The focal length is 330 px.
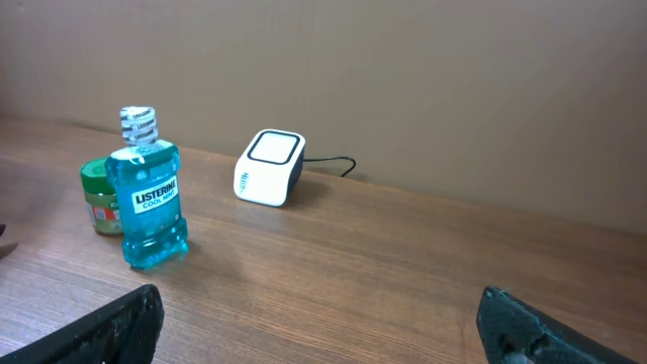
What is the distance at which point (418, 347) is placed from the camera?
0.31 metres

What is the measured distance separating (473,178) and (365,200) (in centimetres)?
21.3

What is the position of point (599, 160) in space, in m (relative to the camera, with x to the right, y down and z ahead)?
(0.468, -0.034, 0.543)

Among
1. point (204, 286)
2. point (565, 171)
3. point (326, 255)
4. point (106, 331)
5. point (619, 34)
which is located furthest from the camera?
point (565, 171)

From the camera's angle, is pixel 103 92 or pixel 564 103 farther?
pixel 103 92

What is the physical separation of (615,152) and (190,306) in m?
0.67

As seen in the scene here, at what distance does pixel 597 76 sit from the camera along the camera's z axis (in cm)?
49.9

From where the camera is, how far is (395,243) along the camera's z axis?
1.510 ft

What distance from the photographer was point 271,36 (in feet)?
1.98

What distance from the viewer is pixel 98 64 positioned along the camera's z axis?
0.72 metres

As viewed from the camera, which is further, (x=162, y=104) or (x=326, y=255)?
(x=162, y=104)

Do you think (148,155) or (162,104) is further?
(162,104)

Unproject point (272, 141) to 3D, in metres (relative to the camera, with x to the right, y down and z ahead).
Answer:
(-0.081, -0.067, 0.555)

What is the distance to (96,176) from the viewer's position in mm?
379

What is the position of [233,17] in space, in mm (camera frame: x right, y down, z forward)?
(-163, -304, 608)

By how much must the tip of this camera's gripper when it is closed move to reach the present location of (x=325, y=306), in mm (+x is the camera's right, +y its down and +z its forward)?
(5, 97, 247)

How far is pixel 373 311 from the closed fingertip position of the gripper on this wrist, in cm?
27.3

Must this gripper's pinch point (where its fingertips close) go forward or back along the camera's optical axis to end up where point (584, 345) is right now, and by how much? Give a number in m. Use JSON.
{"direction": "back", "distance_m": 0.033}

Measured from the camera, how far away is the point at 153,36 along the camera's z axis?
0.66 meters

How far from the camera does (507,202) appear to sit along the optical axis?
0.61 meters

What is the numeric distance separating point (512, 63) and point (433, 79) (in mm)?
121

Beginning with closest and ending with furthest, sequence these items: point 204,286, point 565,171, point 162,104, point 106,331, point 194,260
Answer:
point 106,331
point 204,286
point 194,260
point 565,171
point 162,104

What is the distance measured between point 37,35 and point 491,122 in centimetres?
97.0

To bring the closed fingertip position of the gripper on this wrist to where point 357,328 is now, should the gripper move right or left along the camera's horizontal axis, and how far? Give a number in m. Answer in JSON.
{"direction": "right", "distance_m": 0.037}

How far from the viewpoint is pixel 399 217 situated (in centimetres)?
52.8

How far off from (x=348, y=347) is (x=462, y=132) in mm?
435

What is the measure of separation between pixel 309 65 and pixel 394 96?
0.17 metres
